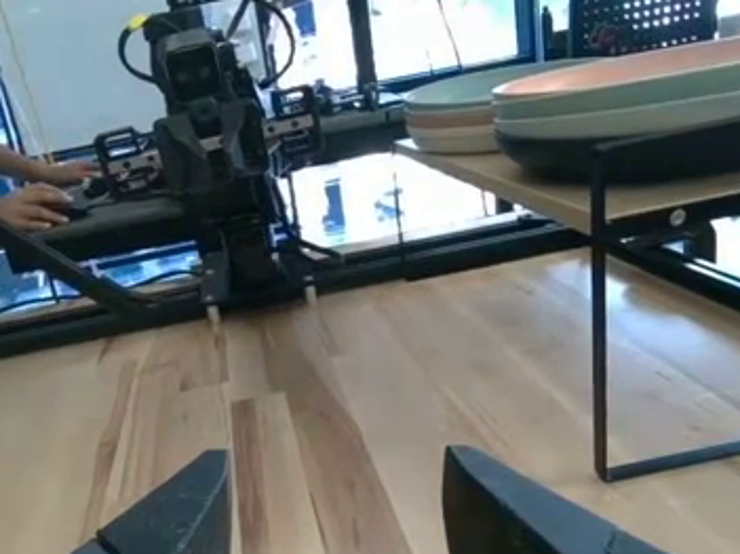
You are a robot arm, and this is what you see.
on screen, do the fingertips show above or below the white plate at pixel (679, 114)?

Below.

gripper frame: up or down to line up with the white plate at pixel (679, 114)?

Up.

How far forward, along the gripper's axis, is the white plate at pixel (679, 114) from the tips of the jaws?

25 centimetres.

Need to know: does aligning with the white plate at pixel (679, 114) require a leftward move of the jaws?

No.

